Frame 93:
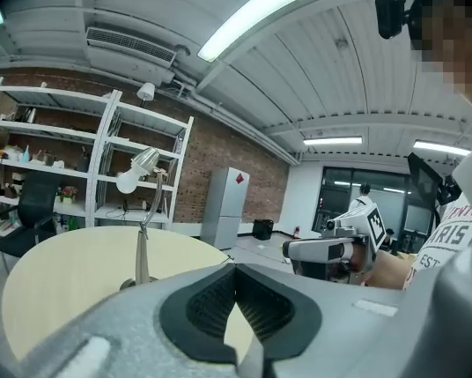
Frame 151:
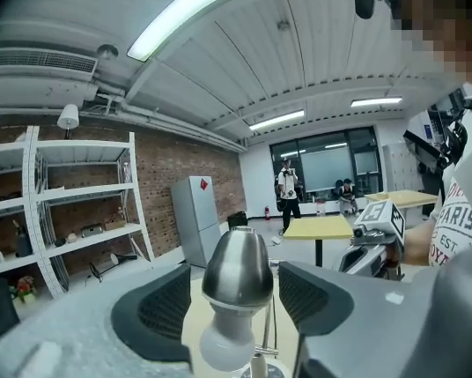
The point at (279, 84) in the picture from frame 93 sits 1.72 m from the camera.
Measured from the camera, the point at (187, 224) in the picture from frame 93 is 2.36 m away.
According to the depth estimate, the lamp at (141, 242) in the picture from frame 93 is 0.27 m from the camera.
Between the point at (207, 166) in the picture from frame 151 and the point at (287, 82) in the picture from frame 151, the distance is 2.37 m.
